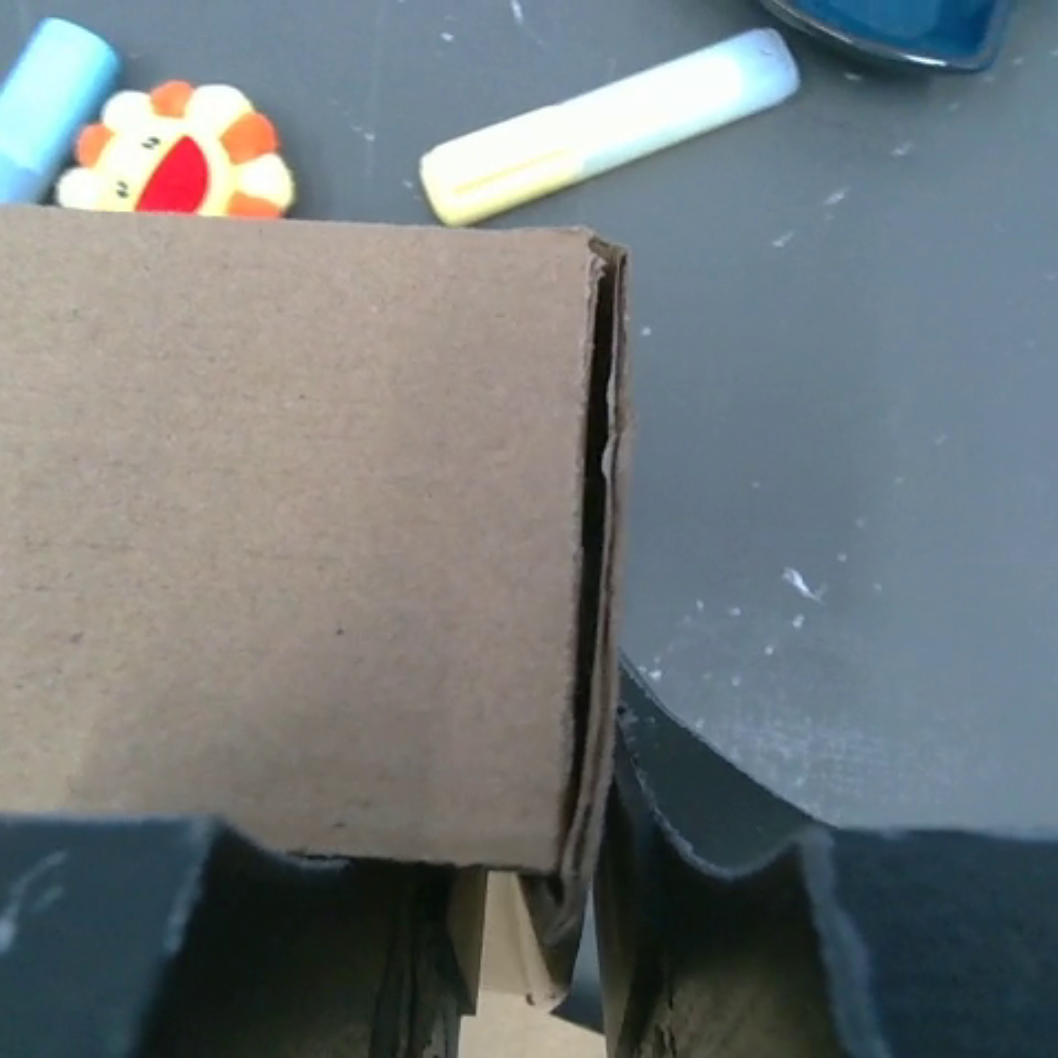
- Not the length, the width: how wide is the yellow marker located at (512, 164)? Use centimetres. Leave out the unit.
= 2.3
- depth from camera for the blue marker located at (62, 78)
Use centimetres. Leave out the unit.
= 25.4
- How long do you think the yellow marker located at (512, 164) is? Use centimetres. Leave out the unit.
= 11.9
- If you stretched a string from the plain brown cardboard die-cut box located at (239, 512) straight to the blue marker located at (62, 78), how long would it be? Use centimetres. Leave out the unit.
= 25.6
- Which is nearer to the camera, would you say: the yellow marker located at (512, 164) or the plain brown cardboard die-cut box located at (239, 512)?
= plain brown cardboard die-cut box
